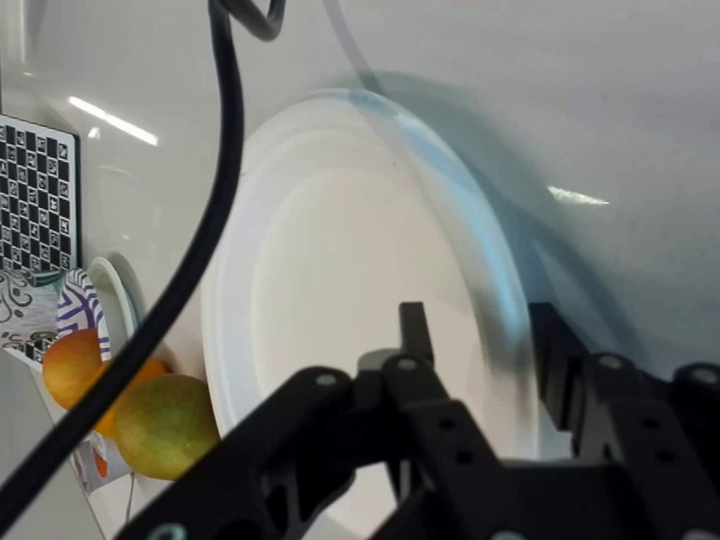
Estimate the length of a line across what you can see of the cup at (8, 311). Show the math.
Actual span: about 7.5 cm
Edges: (7, 348), (10, 270)
Apparent span = sqrt((10 - 7)^2 + (348 - 270)^2) = 78 px
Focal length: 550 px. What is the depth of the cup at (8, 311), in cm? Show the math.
Distance from the camera = focal length * actual span / apparent span = 550 * 7.5 / 78 = 52.9 cm
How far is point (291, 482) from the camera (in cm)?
9.9
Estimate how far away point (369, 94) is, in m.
0.207
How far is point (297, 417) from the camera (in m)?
0.105
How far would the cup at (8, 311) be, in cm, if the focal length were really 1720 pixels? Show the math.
Distance from the camera = focal length * actual span / apparent span = 1720 * 7.5 / 78 = 165.4 cm
